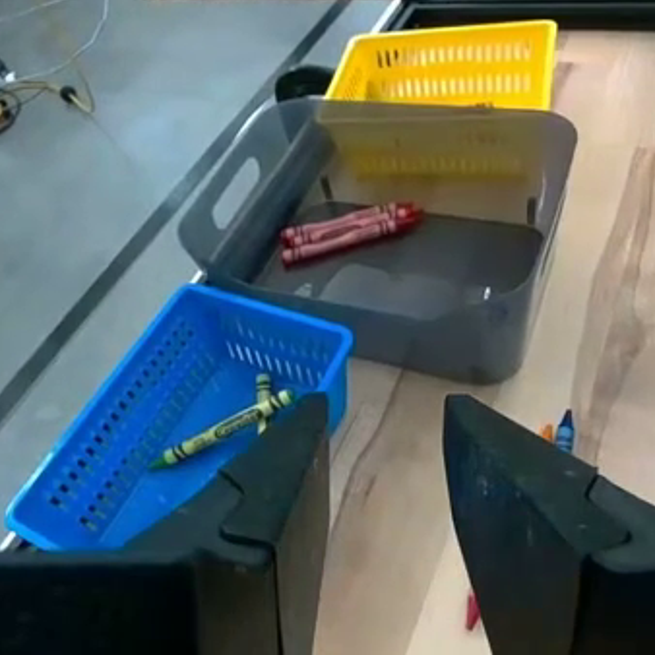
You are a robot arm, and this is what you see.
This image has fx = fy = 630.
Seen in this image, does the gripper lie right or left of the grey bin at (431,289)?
Left
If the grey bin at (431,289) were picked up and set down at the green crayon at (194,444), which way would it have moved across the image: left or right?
Left
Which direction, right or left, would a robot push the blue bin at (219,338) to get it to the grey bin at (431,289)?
Right
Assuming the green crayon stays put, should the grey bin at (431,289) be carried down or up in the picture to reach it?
Down
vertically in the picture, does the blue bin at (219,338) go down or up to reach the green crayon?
Down
